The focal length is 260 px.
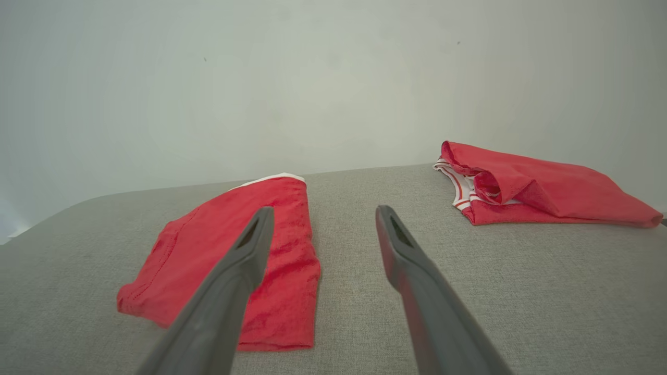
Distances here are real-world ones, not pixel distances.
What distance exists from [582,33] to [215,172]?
3.061 ft

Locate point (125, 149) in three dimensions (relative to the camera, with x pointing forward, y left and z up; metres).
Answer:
(0.715, 0.597, 0.168)

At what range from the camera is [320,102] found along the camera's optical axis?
61.7 cm

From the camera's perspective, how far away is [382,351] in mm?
190

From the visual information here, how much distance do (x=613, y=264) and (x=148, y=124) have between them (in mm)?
930

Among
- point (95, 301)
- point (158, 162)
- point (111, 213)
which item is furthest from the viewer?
point (158, 162)

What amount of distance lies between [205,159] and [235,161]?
8.8cm

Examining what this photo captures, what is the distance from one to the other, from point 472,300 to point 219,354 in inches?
8.50

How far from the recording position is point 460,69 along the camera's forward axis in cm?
55.8

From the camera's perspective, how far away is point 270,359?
0.196 metres

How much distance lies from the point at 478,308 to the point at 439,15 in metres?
0.579

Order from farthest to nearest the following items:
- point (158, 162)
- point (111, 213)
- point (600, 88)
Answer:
1. point (158, 162)
2. point (600, 88)
3. point (111, 213)

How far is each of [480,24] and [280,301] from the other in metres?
0.655

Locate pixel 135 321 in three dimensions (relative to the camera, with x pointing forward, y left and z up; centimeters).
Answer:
(24.0, 19.2, -11.1)

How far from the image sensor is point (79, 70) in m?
0.621

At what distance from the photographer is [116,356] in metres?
0.213

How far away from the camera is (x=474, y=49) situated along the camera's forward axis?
0.538 metres

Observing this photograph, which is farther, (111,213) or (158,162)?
(158,162)

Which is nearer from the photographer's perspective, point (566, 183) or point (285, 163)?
point (566, 183)

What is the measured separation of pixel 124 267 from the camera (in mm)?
303

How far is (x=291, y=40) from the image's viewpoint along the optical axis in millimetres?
557

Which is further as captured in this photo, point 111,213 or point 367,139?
point 367,139

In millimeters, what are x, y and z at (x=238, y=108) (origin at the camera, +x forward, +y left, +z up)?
(639, 238, 250)
